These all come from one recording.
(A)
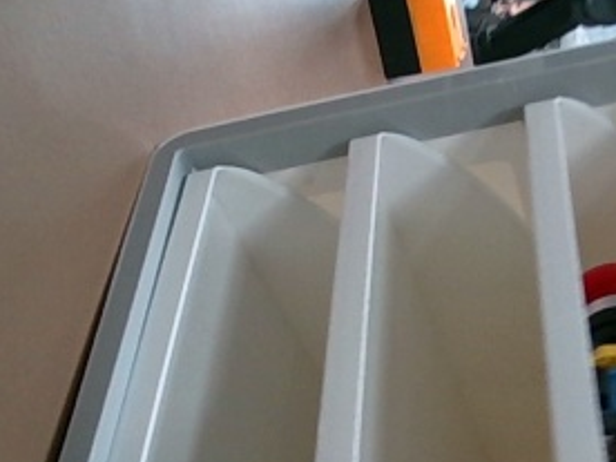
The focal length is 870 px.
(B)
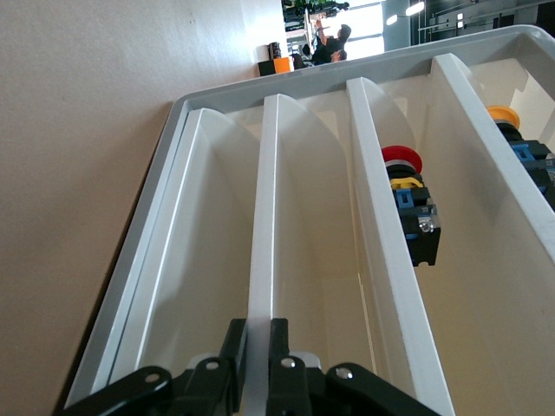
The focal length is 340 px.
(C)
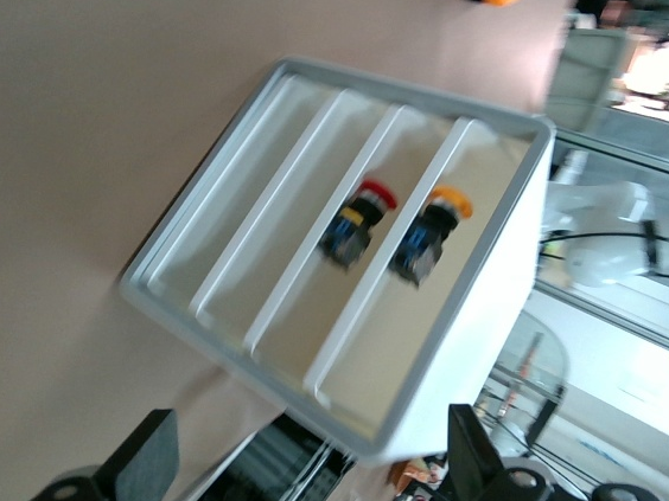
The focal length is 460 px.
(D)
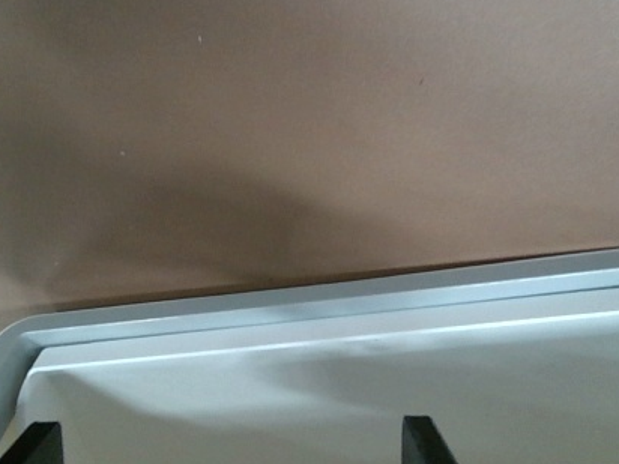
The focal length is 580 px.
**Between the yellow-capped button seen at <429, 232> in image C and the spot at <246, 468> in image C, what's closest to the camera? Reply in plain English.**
Between the yellow-capped button seen at <429, 232> in image C and the spot at <246, 468> in image C, the one closer to the camera is the yellow-capped button seen at <429, 232> in image C.

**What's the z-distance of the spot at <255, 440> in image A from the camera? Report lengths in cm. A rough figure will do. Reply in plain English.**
Seen from the camera, the spot at <255, 440> in image A lies at a depth of 33 centimeters.

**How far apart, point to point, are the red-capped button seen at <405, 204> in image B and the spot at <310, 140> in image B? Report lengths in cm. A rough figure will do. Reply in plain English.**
Between the red-capped button seen at <405, 204> in image B and the spot at <310, 140> in image B, the distance is 14 centimeters.

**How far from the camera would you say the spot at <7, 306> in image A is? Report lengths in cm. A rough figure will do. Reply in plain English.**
The spot at <7, 306> in image A sits 26 centimeters from the camera.

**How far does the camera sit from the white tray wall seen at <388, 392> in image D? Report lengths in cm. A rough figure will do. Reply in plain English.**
The white tray wall seen at <388, 392> in image D sits 21 centimeters from the camera.

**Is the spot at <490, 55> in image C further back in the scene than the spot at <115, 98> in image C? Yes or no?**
Yes

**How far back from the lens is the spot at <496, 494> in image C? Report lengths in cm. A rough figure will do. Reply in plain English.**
The range from the camera to the spot at <496, 494> in image C is 10 centimeters.

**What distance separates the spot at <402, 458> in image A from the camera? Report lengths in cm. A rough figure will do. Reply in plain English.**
Relative to the camera, the spot at <402, 458> in image A sits at a depth of 29 centimeters.

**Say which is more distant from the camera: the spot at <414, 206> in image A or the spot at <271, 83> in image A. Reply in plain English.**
Of the spot at <414, 206> in image A and the spot at <271, 83> in image A, the more distant from the viewpoint is the spot at <271, 83> in image A.

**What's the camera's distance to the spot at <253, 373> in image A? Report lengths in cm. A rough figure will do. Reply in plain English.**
The distance between the lens and the spot at <253, 373> in image A is 34 centimeters.

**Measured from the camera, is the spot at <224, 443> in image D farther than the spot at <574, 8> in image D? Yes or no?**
Yes

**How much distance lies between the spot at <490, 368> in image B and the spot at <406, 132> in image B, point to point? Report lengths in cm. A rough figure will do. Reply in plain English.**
A string stretched from the spot at <490, 368> in image B to the spot at <406, 132> in image B would measure 19 centimeters.

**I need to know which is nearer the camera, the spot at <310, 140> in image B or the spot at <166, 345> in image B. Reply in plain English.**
Checking the spot at <310, 140> in image B against the spot at <166, 345> in image B, the one with less depth is the spot at <166, 345> in image B.

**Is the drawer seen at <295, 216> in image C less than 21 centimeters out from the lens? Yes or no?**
No

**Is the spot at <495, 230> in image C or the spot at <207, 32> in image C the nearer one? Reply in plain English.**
In the comparison between the spot at <495, 230> in image C and the spot at <207, 32> in image C, the closer to the camera is the spot at <495, 230> in image C.

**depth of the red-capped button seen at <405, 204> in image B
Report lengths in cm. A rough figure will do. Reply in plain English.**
The camera depth at the red-capped button seen at <405, 204> in image B is 19 centimeters.

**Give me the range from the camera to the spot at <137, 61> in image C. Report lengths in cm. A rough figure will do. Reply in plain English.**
The distance from the camera to the spot at <137, 61> in image C comes out to 36 centimeters.

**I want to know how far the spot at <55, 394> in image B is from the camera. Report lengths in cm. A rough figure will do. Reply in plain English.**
The camera sees the spot at <55, 394> in image B at a depth of 14 centimeters.

